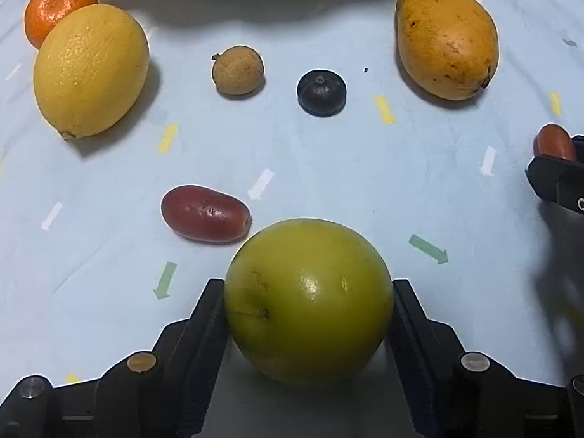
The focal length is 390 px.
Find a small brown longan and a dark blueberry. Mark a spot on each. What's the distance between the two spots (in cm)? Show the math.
Small brown longan: pixel (238, 69), depth ≈ 15.9 cm
Dark blueberry: pixel (321, 91), depth ≈ 16.0 cm
Offset across the image ≈ 3.7 cm
Depth offset = 16.0 - 15.9 = 0.1 cm
Distance = √(offset across the image² + depth offset²) = √(3.7² + 0.1²) = 3.7 cm
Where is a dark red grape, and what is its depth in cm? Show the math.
Pixel: (205, 213)
Edges: (160, 204), (250, 227)
Apparent size = √((250 - 160)² + (227 - 204)²) = 93 px
Real size ≈ 3.4 cm
Distance from the camera = focal length · real size / apparent size = 390 · 3.4 / 93 = 14.3 cm
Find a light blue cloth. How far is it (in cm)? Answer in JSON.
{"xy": [375, 164], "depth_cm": 15.6}
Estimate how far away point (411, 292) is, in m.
0.104
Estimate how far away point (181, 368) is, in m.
0.074
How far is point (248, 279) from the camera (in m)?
0.097
